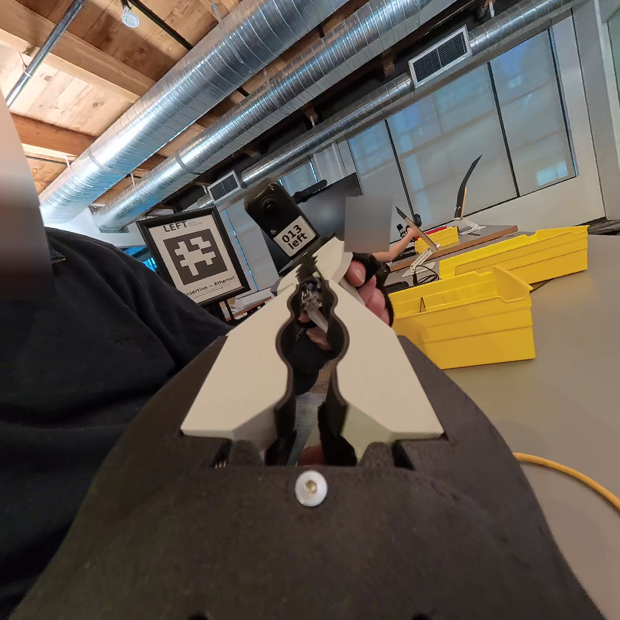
(1) I'd like to know which is nearer the camera: the spot at (156, 311) or the spot at (195, 210).
Solution: The spot at (156, 311)
(2) I'd like to know which is nearer the camera: the spot at (422, 30) or the spot at (488, 170).
Solution: The spot at (422, 30)
(3) I'd like to know which is nearer the camera: the spot at (582, 374) or the spot at (393, 500).
Solution: The spot at (393, 500)
(4) Distance of the spot at (441, 100) from the lens?
Solution: 4158 mm
(5) Taking depth into account, what's the distance between the spot at (393, 500) and the spot at (441, 100)?
Solution: 5714 mm
